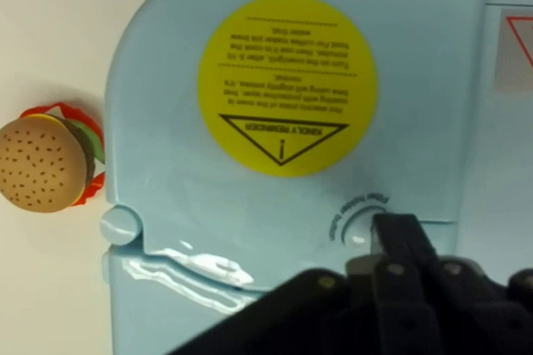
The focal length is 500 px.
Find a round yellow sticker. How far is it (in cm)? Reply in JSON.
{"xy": [287, 75], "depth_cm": 18.0}
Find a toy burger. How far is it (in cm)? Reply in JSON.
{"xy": [45, 156], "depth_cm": 34.0}
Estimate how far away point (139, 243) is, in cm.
19.9
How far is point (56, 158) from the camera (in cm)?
34.3
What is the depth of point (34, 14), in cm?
37.5
